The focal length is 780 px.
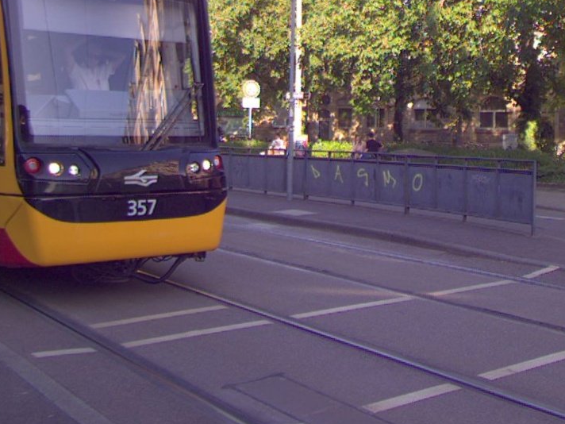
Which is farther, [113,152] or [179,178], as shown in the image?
[179,178]

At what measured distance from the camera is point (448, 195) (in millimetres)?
12123

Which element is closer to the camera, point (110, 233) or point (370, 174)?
point (110, 233)

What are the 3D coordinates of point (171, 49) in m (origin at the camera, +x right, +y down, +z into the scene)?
(-1.22, -1.72, 8.61)

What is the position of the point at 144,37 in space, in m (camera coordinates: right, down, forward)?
(-1.49, -1.83, 8.53)

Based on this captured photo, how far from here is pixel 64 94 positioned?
7.17m

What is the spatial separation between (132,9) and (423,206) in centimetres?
676

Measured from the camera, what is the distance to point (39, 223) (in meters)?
6.50

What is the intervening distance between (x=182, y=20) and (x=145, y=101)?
1.19m

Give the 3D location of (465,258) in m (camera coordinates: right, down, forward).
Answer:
(2.09, 0.51, 8.86)

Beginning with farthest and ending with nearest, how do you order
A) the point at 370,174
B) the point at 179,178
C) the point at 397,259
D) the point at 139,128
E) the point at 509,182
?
the point at 370,174
the point at 509,182
the point at 397,259
the point at 179,178
the point at 139,128

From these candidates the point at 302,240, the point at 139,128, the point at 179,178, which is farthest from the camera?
the point at 302,240

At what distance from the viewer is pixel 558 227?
11.4 meters

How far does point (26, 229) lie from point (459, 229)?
18.8 feet

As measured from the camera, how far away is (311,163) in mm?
15234

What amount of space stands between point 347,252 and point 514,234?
2.41m

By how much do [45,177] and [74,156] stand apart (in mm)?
273

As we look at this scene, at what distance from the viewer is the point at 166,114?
7316mm

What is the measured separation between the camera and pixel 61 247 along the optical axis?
6.68 metres

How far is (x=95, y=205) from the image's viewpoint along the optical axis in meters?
6.76

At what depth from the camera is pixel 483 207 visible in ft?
37.5

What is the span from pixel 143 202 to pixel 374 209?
5.71 m

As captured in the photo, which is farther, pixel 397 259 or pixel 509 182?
pixel 509 182
